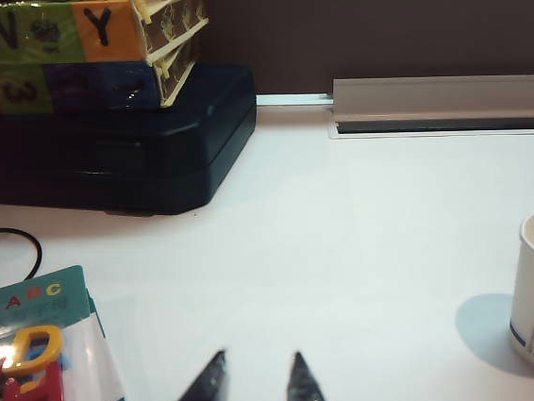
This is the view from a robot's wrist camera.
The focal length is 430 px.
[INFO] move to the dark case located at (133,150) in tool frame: left 5.9 inches, down 3.0 inches and forward 12.0 inches
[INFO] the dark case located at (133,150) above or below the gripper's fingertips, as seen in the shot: above
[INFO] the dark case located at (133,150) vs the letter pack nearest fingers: the letter pack
